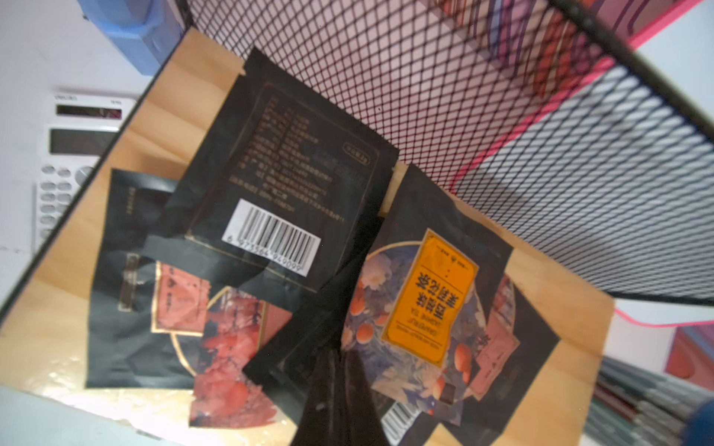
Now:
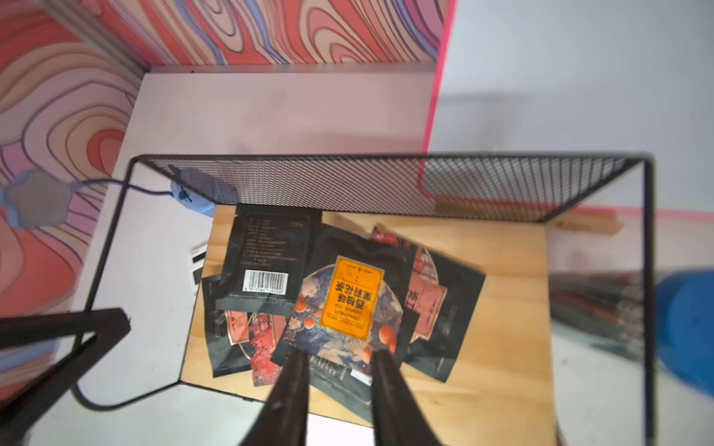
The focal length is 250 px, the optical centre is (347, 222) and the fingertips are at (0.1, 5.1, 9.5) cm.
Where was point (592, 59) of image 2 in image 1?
out of view
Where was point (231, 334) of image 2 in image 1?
[159, 312]
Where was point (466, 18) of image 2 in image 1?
out of view
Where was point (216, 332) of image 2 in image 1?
[122, 297]
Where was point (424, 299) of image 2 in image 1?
[493, 348]
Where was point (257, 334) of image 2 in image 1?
[223, 331]
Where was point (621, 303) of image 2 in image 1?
[644, 403]
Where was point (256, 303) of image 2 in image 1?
[243, 274]
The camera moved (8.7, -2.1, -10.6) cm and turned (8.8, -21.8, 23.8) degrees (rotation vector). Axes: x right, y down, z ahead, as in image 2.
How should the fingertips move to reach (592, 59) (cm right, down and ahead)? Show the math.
Same point in image 1: out of view, so can't triangulate
Depth: about 18.2 cm
Right of the camera: about 17.9 cm
Down from the camera: about -11.2 cm
Offset = (right, down, depth) - fingertips = (17.9, -11.2, 18.2) - (0.1, 5.1, 9.5) = (17.8, -16.3, 8.7) cm
Between the fingers? no
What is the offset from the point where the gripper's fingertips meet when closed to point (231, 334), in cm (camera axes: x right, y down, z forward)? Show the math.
Same point in image 1: (159, 312)
Lens distortion: small
Without the rotation = (159, 312) rotated by (-8.8, 21.8, -23.8) degrees = (321, 386)
Shift in x = 321 - 231 = 90 px
Pixels from centre = 321 - 347 = -26 px
Depth = (focal length * move right - pixels from centre * move ahead) / shift = (250 * 8.7 - (-26) * (-10.6)) / 90 = (2175 - 275.6) / 90 = 1899.4 / 90 = 21.1 cm
Right of the camera: about -9.8 cm
Down from the camera: about 8.8 cm
Offset = (right, down, depth) - fingertips = (-9.8, 8.8, 21.1) - (0.1, 5.1, 9.5) = (-9.9, 3.7, 11.6) cm
Between the fingers? no
